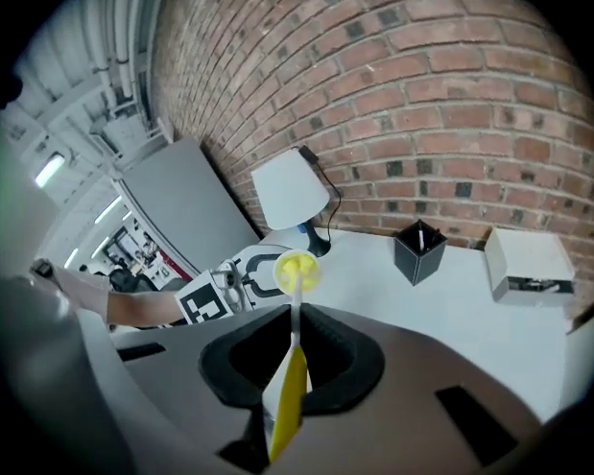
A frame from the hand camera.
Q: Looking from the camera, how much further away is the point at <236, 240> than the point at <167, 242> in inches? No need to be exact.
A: 13 inches
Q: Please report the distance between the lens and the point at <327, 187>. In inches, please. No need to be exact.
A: 20 inches
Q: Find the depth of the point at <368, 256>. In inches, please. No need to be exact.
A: 17 inches
